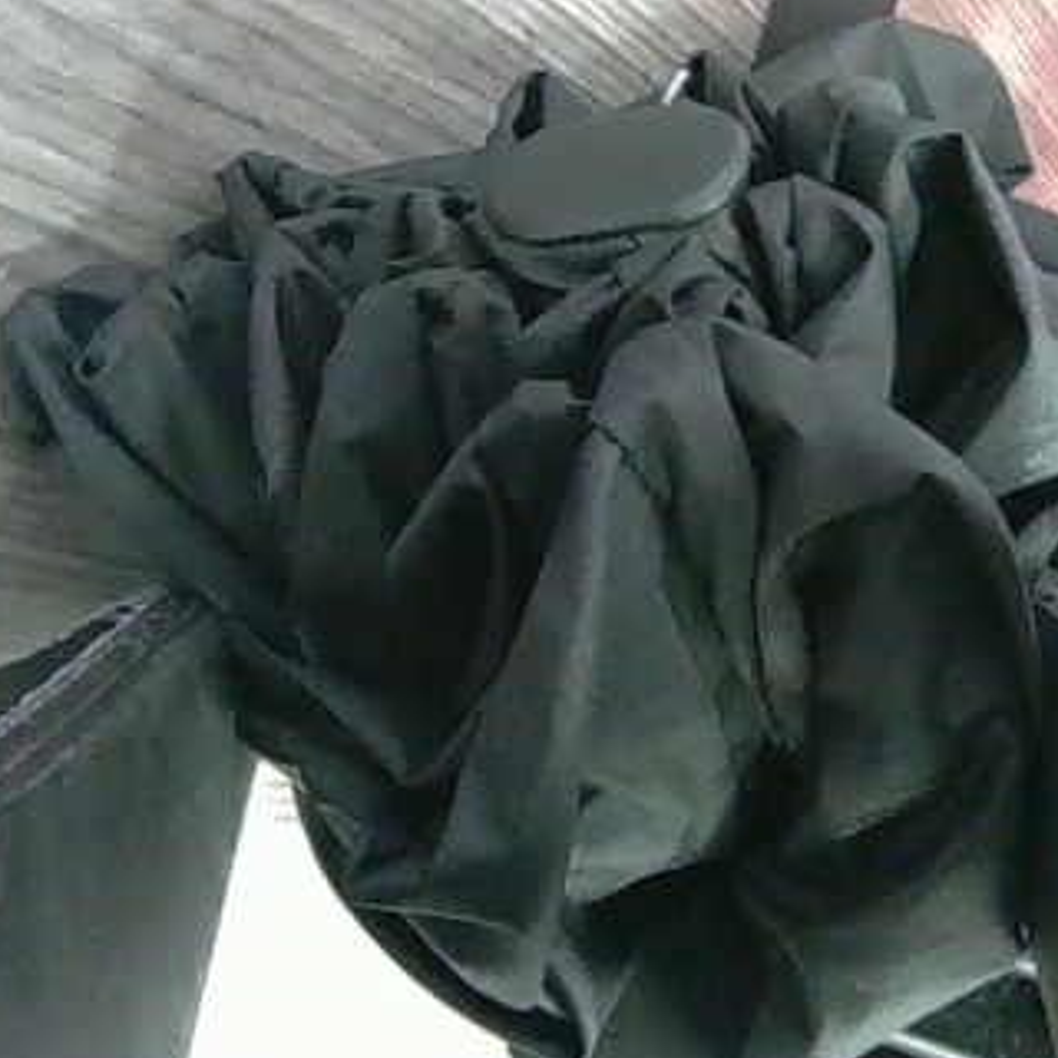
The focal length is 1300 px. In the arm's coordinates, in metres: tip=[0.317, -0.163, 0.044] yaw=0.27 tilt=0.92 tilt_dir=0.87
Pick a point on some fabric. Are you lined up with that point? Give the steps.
Fabric: pixel (619, 553)
Going straight down, the gripper lands at: (619, 585)
Offset right in the image ≈ -0.026 m
Offset up in the image ≈ 0.025 m
Image right, in the arm's axes = (cos(yaw), sin(yaw)) = (cos(0.27), sin(0.27)) = (0.964, 0.267)
Image up, in the arm's axes = (-sin(yaw), cos(yaw)) = (-0.267, 0.964)
Move = offset right × image right + offset up × image up = -0.026 × (0.964, 0.267) + 0.025 × (-0.267, 0.964) = (-0.032, 0.017) m
Goal = tip + move = (0.317, -0.163) + (-0.032, 0.017) = (0.285, -0.146) m
Length of the move = √((-0.032)² + 0.017²) = 0.036 m
Lined up (within 0.02 m)? 0.036 ≥ 0.02, so no
